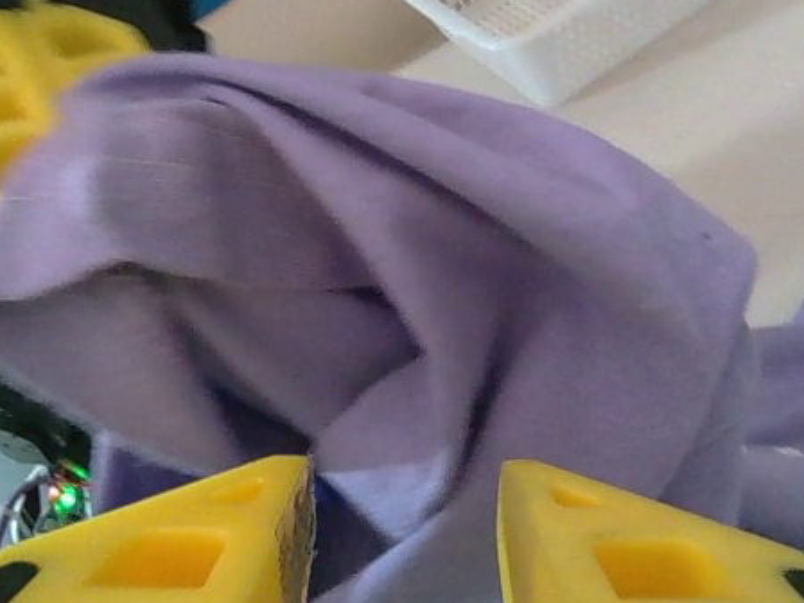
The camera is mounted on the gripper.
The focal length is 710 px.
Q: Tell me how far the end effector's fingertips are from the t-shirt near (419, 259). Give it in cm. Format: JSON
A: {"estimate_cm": 3.1}
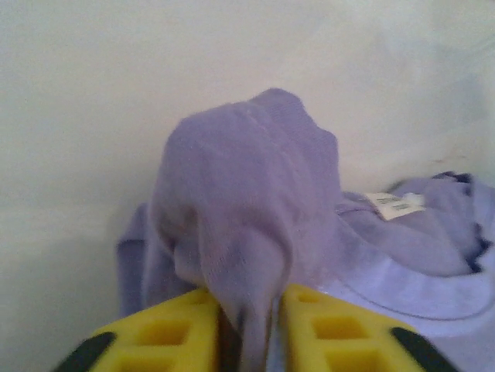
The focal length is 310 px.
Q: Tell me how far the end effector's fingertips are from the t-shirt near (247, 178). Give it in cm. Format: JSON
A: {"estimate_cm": 3.9}
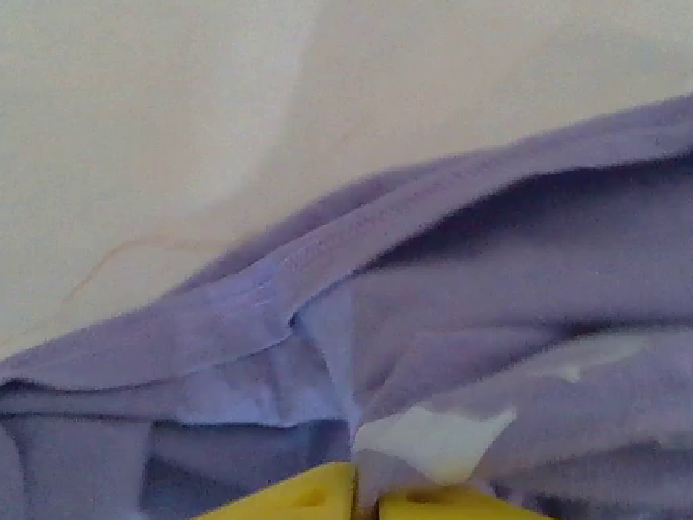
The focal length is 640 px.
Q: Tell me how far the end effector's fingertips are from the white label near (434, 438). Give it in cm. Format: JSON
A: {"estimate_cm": 1.5}
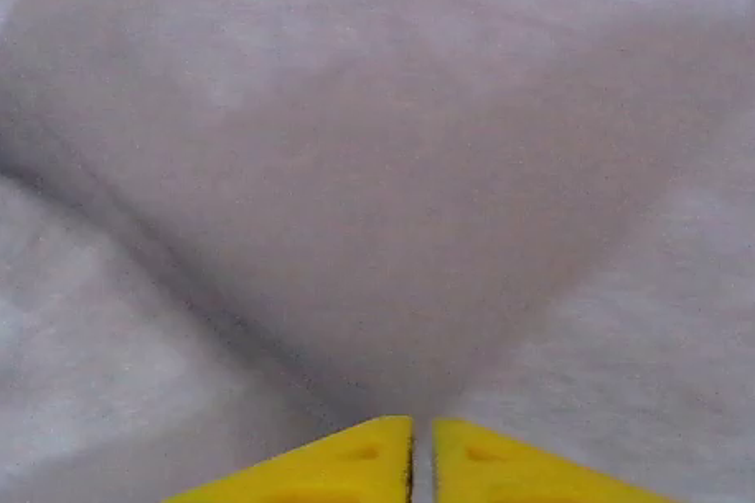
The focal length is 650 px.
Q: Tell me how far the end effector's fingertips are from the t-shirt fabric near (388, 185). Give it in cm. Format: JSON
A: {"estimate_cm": 5.3}
